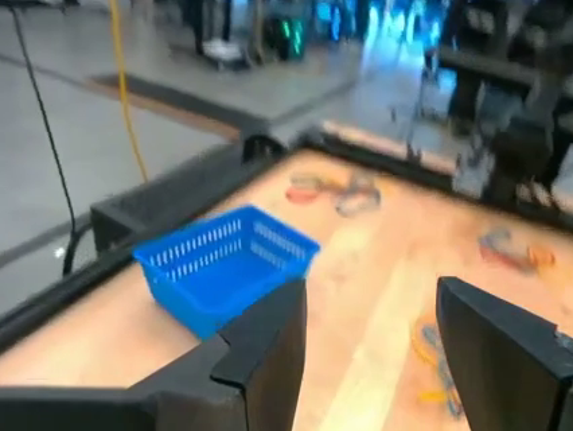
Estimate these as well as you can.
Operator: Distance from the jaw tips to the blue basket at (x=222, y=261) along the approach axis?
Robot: Around 13.8 in forward.
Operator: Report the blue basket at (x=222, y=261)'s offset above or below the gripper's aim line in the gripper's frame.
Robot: You'd move 5.8 in down.
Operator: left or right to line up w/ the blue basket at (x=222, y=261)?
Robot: Left.
